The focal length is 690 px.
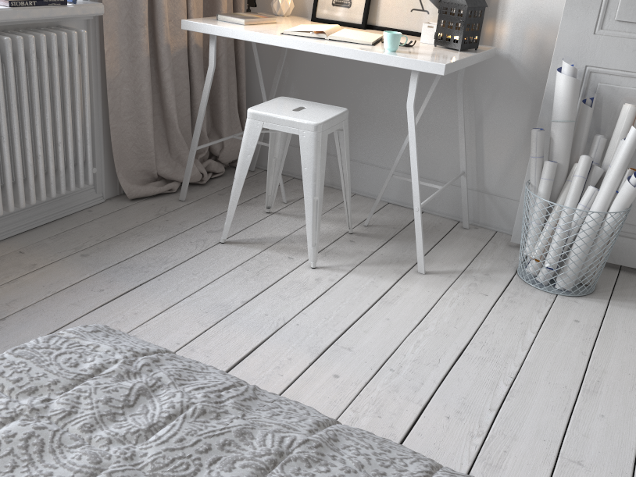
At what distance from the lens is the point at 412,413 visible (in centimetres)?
183

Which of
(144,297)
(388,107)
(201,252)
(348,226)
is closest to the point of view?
(144,297)

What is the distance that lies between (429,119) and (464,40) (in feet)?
1.77

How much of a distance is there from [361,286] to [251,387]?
5.13ft

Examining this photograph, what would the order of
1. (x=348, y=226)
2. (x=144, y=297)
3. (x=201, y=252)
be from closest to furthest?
(x=144, y=297) < (x=201, y=252) < (x=348, y=226)

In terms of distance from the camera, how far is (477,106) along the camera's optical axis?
117 inches

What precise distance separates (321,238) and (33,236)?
1109 mm

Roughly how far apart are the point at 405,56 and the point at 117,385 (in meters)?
1.78

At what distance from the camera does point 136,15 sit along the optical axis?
8.92ft

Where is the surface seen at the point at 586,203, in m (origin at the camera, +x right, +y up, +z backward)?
(0.96, 0.13, -2.51)

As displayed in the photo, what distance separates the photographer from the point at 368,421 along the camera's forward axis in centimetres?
178

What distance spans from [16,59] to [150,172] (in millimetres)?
863

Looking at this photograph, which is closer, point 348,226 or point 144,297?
point 144,297

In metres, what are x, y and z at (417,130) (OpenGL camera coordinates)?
(0.45, 0.48, -3.12)

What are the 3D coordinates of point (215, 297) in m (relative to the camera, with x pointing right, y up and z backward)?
(-0.34, -0.20, -2.30)

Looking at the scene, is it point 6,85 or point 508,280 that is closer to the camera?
point 6,85

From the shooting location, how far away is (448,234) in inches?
118

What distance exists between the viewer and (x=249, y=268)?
2.52 meters

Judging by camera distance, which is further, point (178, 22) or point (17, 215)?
point (178, 22)

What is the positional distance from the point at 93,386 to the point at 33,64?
1.82 metres

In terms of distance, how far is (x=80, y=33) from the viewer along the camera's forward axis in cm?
251

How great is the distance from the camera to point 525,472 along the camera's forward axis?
5.45 ft

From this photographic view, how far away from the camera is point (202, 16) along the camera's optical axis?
10.0 ft
